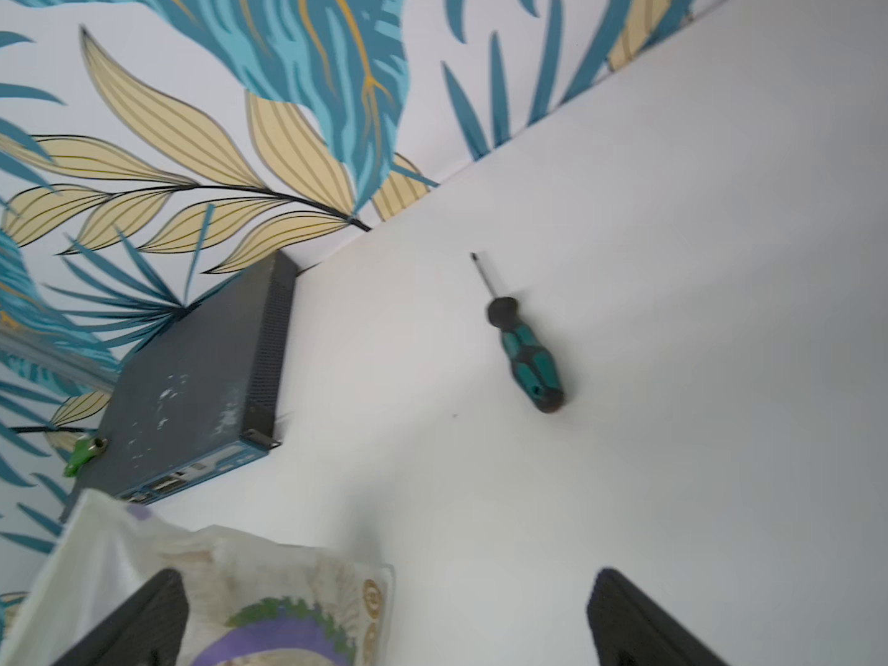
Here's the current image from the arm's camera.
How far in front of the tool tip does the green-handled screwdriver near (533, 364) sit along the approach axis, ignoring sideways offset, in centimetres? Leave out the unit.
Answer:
18.9
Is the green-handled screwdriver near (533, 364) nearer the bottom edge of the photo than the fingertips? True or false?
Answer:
false
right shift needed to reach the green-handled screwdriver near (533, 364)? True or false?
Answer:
true
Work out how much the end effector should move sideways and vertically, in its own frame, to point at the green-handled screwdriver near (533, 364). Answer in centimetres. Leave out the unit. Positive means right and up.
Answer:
[9.9, -4.6]
